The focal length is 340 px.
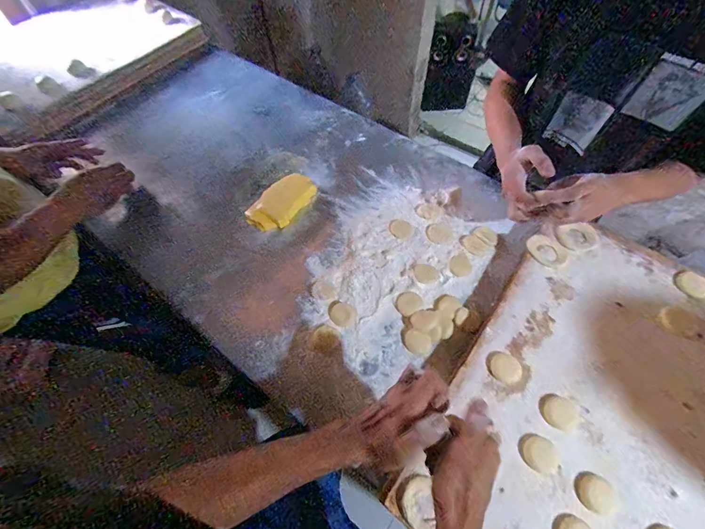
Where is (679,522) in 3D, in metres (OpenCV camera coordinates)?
(0.392, 0.310, 0.408)

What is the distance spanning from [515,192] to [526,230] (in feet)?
0.460

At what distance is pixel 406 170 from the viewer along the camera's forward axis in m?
0.783

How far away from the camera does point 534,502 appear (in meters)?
0.421

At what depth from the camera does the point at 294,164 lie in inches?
31.84

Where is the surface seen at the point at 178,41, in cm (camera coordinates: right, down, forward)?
(-53.0, -68.1, 103.7)

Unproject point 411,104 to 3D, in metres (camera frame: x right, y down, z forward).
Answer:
(0.351, -0.953, 2.022)

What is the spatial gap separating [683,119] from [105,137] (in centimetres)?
127.6

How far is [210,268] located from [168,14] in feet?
3.080

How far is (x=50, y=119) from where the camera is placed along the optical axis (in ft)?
3.173

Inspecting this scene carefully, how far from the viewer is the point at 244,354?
0.582 meters

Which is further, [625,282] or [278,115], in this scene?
[278,115]

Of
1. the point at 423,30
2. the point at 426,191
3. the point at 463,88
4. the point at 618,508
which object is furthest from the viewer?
the point at 463,88

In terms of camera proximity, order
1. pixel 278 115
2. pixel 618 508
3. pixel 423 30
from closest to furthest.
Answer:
pixel 618 508, pixel 278 115, pixel 423 30

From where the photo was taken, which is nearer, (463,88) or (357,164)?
(357,164)

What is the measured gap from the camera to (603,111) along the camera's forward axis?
57.5 centimetres

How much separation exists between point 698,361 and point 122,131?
130.9 centimetres

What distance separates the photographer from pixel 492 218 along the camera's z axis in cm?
71.0

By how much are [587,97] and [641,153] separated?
132 millimetres

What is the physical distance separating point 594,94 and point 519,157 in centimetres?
17.2

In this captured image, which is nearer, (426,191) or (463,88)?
(426,191)

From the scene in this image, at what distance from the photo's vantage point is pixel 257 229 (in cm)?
70.7

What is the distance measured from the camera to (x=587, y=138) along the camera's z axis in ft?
1.986
